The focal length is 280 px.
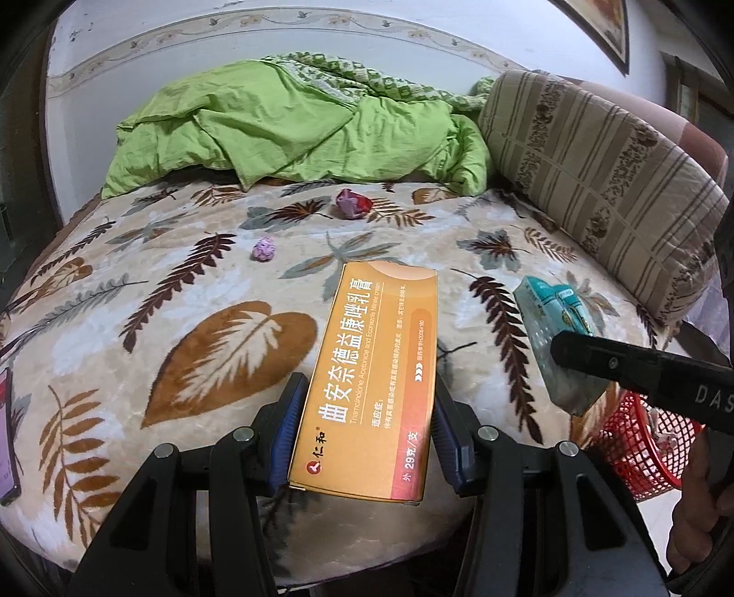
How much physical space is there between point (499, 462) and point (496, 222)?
1.904ft

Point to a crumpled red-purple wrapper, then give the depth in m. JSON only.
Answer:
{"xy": [352, 203], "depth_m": 0.437}

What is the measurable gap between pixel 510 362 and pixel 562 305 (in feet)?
0.442

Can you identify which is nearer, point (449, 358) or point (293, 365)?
point (293, 365)

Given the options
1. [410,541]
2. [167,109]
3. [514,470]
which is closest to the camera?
[514,470]

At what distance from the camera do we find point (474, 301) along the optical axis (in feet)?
1.035

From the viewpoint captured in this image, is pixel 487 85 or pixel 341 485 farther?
pixel 487 85

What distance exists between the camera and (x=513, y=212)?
0.615 meters

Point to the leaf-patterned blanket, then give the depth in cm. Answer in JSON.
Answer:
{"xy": [183, 299], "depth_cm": 26.4}

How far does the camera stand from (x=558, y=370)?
121 mm

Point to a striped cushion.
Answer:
[605,183]

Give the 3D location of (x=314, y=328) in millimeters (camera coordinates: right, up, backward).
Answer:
(-48, -20, -259)

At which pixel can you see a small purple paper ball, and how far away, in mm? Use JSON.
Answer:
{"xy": [264, 249], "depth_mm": 332}

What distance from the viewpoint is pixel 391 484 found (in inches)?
3.05

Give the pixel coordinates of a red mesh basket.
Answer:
[642, 450]

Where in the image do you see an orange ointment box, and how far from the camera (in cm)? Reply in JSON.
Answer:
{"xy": [371, 367], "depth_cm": 10.3}

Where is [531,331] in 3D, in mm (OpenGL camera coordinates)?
(93, -14, -138)

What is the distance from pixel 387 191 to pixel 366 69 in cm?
47.7

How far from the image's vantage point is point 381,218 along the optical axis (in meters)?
0.464

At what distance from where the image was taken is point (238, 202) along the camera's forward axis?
0.463 metres

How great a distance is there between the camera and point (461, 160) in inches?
25.94

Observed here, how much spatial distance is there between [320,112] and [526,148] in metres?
0.540

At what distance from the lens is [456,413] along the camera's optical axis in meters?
0.087
